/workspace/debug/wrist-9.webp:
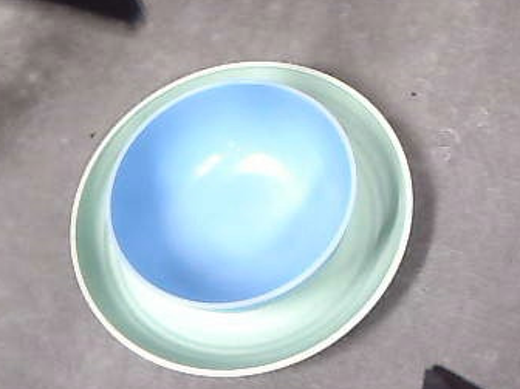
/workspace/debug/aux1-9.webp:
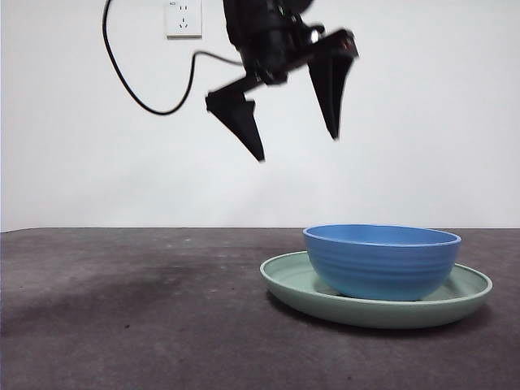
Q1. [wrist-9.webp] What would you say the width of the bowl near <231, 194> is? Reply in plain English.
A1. Probably around 5.2 inches.

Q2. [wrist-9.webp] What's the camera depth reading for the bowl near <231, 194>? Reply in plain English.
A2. 17.0 inches, roughly.

